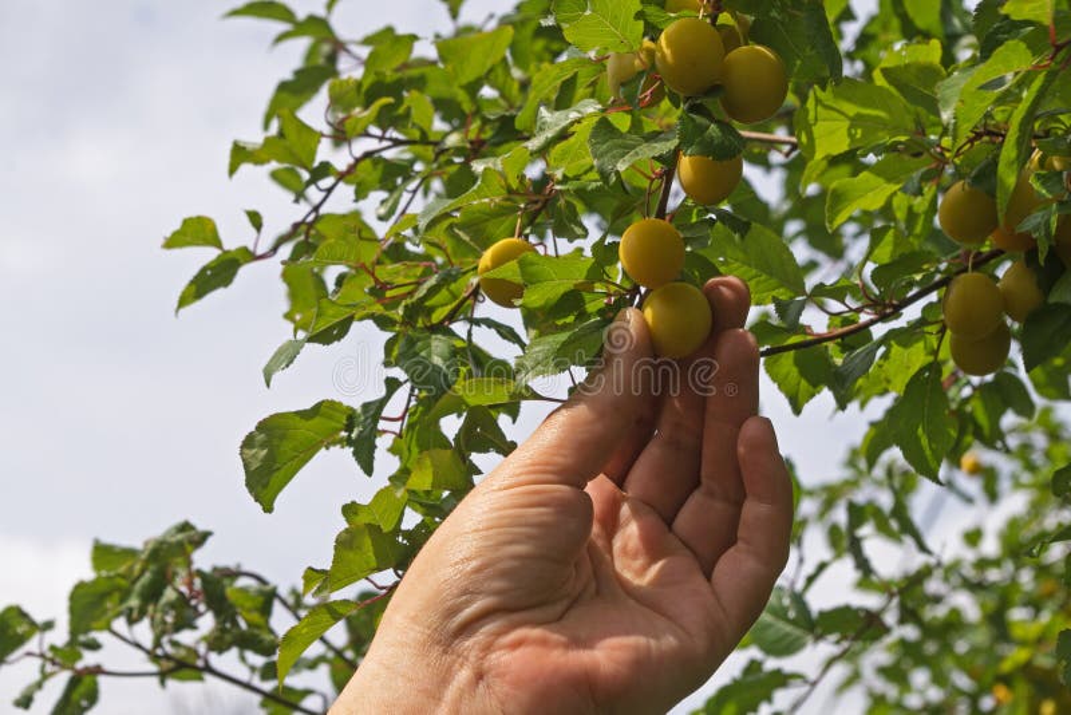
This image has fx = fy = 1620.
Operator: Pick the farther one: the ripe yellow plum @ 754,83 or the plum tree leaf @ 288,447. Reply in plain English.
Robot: The plum tree leaf, it's more distant.
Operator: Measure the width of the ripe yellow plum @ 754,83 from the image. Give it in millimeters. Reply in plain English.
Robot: 26 mm
